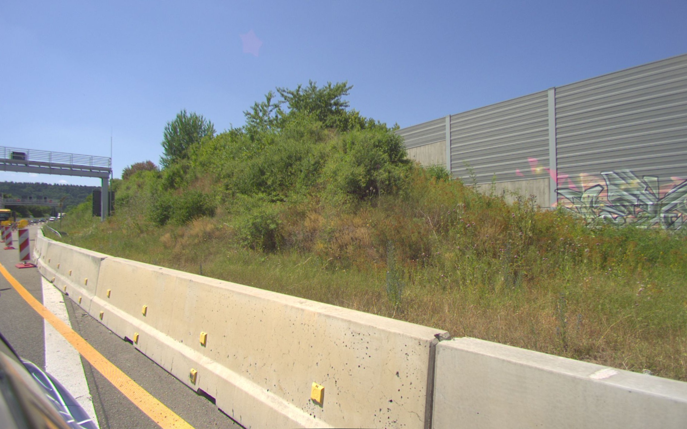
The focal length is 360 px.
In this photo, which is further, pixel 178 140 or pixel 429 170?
pixel 178 140

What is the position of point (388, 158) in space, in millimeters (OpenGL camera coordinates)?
(1602, 1728, -11469)

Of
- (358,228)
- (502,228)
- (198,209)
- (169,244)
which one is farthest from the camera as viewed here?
(198,209)

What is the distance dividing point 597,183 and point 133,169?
84.6 metres

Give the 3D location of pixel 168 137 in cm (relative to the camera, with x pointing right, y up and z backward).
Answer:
(-1903, 829, -3996)

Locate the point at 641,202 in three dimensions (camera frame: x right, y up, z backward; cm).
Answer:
(876, 30, -1033)

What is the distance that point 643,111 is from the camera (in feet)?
33.7

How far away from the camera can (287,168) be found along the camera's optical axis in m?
14.5

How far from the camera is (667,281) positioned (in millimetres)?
5253

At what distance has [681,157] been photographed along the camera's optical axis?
968 centimetres

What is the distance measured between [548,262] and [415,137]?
33.3 ft

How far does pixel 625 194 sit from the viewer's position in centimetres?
1059

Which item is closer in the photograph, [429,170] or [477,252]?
[477,252]

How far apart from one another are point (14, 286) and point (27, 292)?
72cm

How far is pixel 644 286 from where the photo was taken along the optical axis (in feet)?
19.0

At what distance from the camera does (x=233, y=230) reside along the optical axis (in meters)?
13.1

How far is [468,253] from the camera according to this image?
24.9 ft

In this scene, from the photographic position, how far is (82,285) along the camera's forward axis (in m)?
6.32

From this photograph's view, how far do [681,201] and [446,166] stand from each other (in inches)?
292

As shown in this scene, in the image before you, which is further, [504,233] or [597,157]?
[597,157]

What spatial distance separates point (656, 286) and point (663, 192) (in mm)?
6099

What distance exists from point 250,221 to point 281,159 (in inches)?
168

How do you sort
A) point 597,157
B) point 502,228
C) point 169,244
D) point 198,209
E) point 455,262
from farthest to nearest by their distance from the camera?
point 198,209
point 169,244
point 597,157
point 502,228
point 455,262
